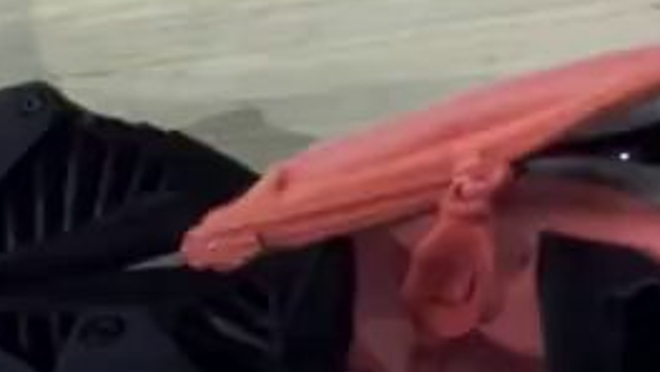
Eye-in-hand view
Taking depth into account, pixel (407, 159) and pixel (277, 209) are 3.3 centimetres apart.
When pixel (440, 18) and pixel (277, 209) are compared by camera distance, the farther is pixel (440, 18).
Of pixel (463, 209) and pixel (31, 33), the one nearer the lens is pixel (463, 209).
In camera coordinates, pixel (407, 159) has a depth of 20.3 centimetres.
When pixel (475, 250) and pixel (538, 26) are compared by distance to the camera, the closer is pixel (475, 250).
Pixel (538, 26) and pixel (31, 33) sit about 19.1 centimetres from each other.
